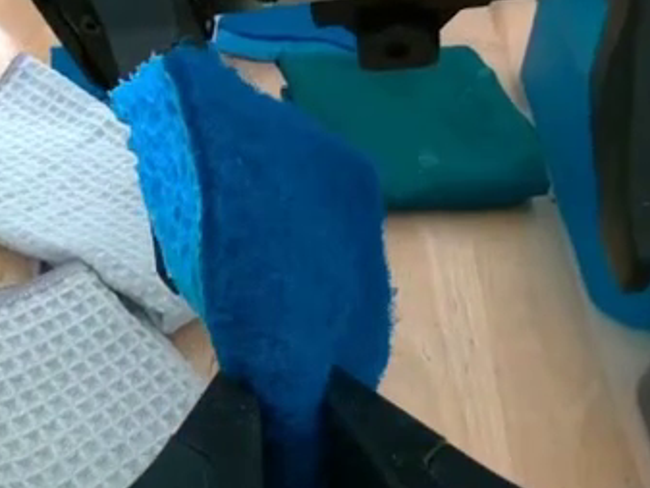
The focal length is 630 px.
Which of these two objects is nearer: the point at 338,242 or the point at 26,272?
the point at 338,242

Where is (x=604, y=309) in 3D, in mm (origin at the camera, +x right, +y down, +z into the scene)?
(126, 31, 304)

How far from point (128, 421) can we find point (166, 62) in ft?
0.488

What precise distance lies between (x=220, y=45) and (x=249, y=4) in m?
0.278

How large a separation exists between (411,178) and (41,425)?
21.6 centimetres

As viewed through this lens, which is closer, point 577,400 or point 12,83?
point 577,400

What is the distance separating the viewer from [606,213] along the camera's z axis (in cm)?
11.7

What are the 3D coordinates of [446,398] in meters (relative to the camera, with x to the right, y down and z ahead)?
(0.047, 0.062, 0.255)

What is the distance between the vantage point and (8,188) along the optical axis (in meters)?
0.275

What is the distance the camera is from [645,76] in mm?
112

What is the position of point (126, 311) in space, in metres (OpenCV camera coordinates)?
(-0.078, 0.026, 0.235)

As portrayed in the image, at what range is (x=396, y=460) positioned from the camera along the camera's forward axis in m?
0.072

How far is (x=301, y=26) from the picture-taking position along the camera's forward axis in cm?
44.4

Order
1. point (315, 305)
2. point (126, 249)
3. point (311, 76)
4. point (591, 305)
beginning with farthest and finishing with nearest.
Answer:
point (311, 76) → point (591, 305) → point (126, 249) → point (315, 305)

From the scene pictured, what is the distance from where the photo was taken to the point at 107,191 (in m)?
0.290

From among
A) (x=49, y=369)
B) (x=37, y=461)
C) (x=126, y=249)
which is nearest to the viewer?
(x=37, y=461)

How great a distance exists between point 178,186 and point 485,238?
262mm

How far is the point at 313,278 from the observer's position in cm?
9.9

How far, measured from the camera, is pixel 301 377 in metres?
0.088

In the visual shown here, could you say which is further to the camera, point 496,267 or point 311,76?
point 311,76

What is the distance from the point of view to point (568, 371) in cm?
27.6

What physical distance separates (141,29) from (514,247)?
0.791 ft

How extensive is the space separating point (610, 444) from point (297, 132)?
0.681 ft
